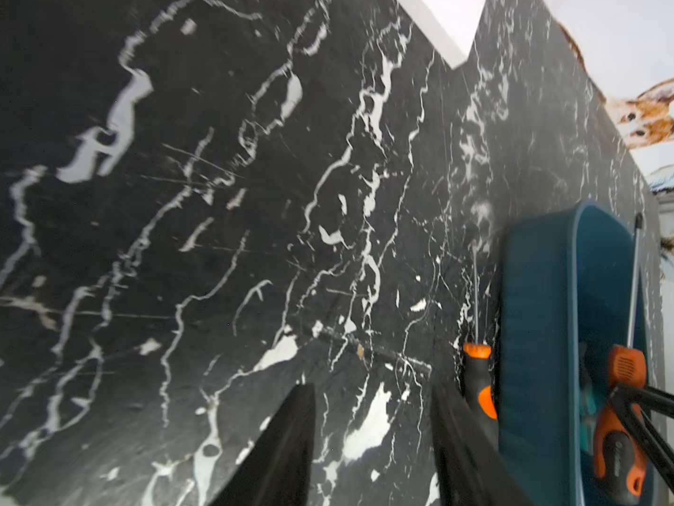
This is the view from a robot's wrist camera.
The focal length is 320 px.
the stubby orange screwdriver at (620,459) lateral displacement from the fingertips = Right by 18.6 centimeters.
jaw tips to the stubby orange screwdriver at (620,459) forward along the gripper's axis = 7.7 centimeters.
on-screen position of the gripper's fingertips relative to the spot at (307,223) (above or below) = Below.
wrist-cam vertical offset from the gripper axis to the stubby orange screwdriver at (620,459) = Down by 17.2 centimeters.
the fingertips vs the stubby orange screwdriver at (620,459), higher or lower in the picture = Higher.
